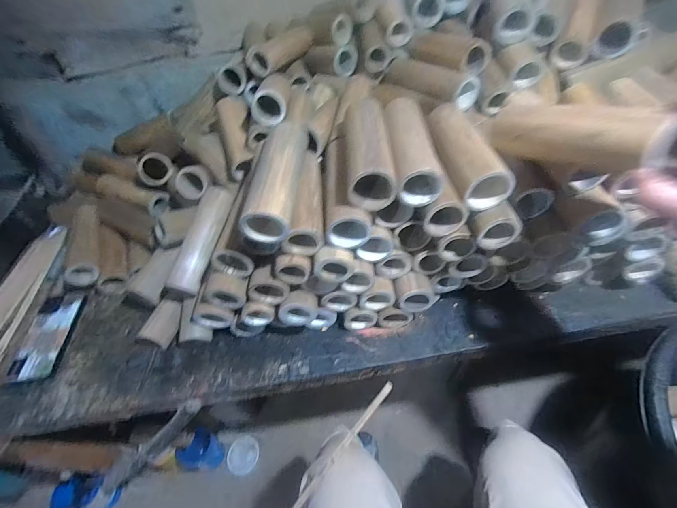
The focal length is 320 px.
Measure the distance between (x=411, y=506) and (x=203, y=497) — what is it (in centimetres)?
52.1

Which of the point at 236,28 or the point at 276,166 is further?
the point at 236,28

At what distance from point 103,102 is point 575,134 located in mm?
1012

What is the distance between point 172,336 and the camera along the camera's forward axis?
65.7 cm

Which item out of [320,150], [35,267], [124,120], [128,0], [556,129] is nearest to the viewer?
[556,129]

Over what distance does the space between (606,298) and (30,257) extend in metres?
1.095

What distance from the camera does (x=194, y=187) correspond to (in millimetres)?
619

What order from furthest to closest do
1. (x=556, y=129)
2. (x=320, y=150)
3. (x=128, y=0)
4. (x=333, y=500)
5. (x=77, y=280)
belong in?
(x=128, y=0) → (x=77, y=280) → (x=320, y=150) → (x=333, y=500) → (x=556, y=129)

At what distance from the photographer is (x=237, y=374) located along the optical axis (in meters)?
0.897

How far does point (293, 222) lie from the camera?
368 millimetres

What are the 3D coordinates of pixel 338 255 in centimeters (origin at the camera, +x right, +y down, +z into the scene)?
(0.0, 0.2, 41.2)

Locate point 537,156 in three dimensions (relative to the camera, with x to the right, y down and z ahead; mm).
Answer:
(214, -105, 344)

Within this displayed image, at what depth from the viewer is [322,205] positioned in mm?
436

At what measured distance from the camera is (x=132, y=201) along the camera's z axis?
0.683 metres

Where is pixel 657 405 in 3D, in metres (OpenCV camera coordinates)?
(0.418, 0.198, 0.420)

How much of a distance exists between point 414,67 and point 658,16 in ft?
3.579

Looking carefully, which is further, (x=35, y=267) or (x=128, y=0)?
(x=128, y=0)

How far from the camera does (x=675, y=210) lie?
0.246m

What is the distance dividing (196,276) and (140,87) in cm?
63.9

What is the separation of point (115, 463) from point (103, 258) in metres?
0.568

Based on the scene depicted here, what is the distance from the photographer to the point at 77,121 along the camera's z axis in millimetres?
834

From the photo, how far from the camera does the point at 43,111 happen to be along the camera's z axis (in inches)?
31.73

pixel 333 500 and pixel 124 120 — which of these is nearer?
pixel 333 500
